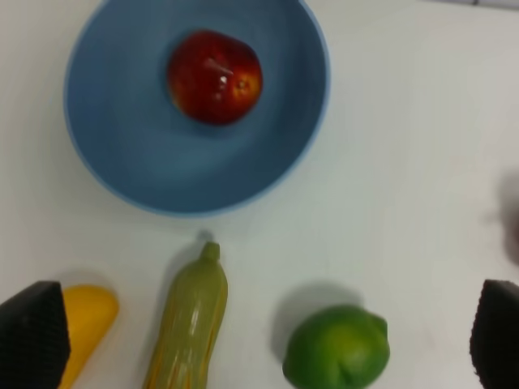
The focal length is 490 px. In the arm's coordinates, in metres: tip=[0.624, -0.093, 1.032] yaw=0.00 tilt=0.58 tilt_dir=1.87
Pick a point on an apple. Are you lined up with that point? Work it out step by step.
Apple: pixel (215, 77)
Where the gripper would land: (331, 288)
Offset right in the image: about -0.080 m
Offset up in the image: about 0.162 m
Image right, in the arm's axes = (cos(yaw), sin(yaw)) = (cos(0.00), sin(0.00)) = (1.000, 0.000)
Image up, in the arm's axes = (-sin(yaw), cos(yaw)) = (0.000, 1.000)
Move = offset right * image right + offset up * image up = -0.080 * (1.000, 0.000) + 0.162 * (0.000, 1.000) = (-0.080, 0.162) m
Target = tip + move = (0.624, -0.093) + (-0.080, 0.162) = (0.544, 0.069) m
Distance to move = sqrt((-0.080)^2 + 0.162^2) = 0.181 m
Lined up (within 0.02 m)? 0.181 >= 0.02, so no
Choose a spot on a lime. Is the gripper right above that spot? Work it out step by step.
Lime: pixel (337, 350)
Where the gripper would land: (331, 288)
Offset right in the image: about 0.005 m
Offset up in the image: about -0.041 m
Image right, in the arm's axes = (cos(yaw), sin(yaw)) = (cos(0.00), sin(0.00)) = (1.000, 0.000)
Image up, in the arm's axes = (-sin(yaw), cos(yaw)) = (0.000, 1.000)
Move = offset right * image right + offset up * image up = 0.005 * (1.000, 0.000) + (-0.041) * (0.000, 1.000) = (0.005, -0.041) m
Target = tip + move = (0.624, -0.093) + (0.005, -0.041) = (0.629, -0.134) m
Distance to move = sqrt(0.005^2 + (-0.041)^2) = 0.041 m
Lined up (within 0.02 m)? 0.041 >= 0.02, so no
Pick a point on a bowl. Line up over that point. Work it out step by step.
Bowl: pixel (170, 164)
Where the gripper would land: (331, 288)
Offset right in the image: about -0.136 m
Offset up in the image: about 0.110 m
Image right, in the arm's axes = (cos(yaw), sin(yaw)) = (cos(0.00), sin(0.00)) = (1.000, 0.000)
Image up, in the arm's axes = (-sin(yaw), cos(yaw)) = (0.000, 1.000)
Move = offset right * image right + offset up * image up = -0.136 * (1.000, 0.000) + 0.110 * (0.000, 1.000) = (-0.136, 0.110) m
Target = tip + move = (0.624, -0.093) + (-0.136, 0.110) = (0.488, 0.017) m
Distance to move = sqrt((-0.136)^2 + 0.110^2) = 0.175 m
Lined up before moving (within 0.02 m)? 0.175 >= 0.02, so no
